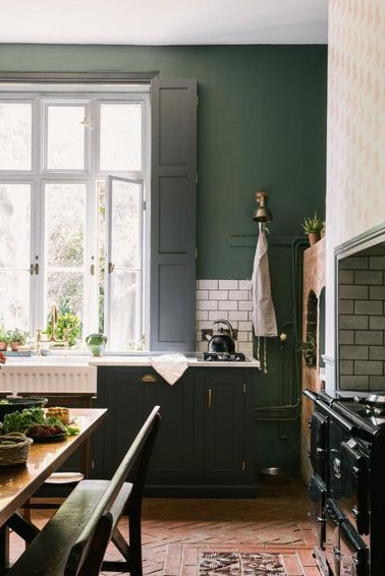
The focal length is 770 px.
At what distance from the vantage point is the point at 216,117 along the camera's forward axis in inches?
287

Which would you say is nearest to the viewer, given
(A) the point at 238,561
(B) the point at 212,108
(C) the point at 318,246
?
(A) the point at 238,561

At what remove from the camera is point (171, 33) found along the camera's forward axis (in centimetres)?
705

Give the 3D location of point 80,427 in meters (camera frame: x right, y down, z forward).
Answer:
(-0.58, 0.72, 3.99)

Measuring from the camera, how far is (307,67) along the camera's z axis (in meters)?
7.26

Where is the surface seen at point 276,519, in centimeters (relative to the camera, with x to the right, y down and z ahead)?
(62, 171, 567)

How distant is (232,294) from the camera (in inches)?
284

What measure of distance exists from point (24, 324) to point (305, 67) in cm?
357

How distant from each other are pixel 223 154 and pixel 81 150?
54.4 inches

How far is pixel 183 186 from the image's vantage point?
23.3 ft

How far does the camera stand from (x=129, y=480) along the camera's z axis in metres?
6.08

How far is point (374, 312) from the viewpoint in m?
4.77

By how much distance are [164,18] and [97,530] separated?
5.61 m

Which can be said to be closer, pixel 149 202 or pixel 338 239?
pixel 338 239

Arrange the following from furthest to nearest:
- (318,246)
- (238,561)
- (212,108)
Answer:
(212,108)
(318,246)
(238,561)

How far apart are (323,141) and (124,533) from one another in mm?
3995

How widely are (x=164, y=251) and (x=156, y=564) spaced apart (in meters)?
3.21

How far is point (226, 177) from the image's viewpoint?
23.8 feet

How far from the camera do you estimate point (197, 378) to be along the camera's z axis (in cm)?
637

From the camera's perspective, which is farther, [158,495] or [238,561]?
[158,495]

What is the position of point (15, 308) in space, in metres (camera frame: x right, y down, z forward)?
(-1.69, 0.20, 7.38)

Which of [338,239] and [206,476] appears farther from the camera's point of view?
[206,476]

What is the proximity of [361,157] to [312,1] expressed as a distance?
255 centimetres
